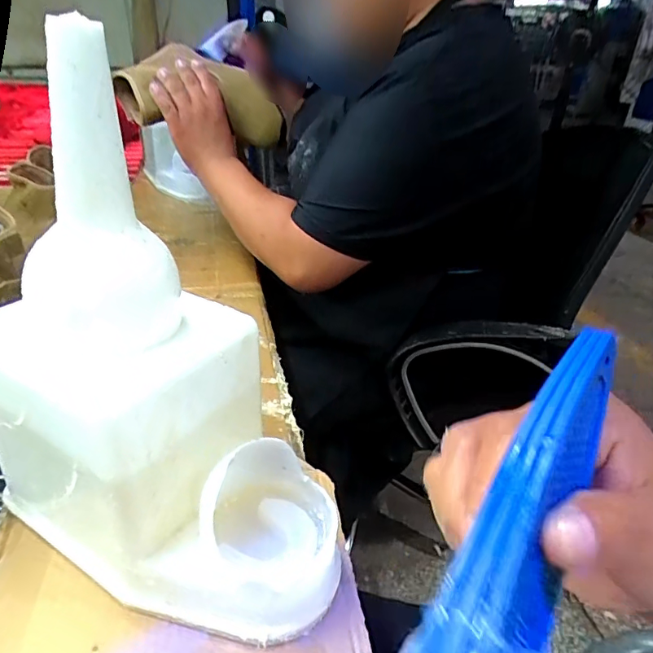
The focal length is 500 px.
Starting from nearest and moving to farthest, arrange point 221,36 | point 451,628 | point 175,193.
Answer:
point 451,628
point 221,36
point 175,193

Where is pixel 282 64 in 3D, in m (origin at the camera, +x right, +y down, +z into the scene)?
(-0.071, -0.425, 0.809)

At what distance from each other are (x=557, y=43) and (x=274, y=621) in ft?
7.935

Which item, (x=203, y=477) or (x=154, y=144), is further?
(x=154, y=144)

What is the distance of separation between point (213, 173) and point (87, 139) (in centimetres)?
44.5

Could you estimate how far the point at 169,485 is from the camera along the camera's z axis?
11.83 inches

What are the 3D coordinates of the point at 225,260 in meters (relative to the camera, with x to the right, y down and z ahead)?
(-0.156, -0.102, 0.773)

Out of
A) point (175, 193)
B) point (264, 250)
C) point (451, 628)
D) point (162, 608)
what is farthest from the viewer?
point (175, 193)

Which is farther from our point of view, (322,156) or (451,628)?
(322,156)

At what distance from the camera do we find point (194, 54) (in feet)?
2.355

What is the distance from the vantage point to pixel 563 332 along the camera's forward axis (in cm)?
81.3

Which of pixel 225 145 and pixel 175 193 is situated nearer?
pixel 225 145

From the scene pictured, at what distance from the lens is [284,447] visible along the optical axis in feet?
1.092

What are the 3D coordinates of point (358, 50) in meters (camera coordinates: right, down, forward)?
(0.034, -0.296, 0.533)

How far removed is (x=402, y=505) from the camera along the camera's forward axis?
125.9 centimetres

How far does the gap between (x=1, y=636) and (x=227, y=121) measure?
0.650 meters

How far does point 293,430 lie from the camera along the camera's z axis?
1.557ft

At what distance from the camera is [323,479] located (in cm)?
42.2

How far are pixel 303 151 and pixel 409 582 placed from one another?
93.6 centimetres

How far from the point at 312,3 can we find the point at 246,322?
1.378 feet

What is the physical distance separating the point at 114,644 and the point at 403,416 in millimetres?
593

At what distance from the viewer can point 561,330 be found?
0.818m

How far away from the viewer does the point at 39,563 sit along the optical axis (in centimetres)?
33.8
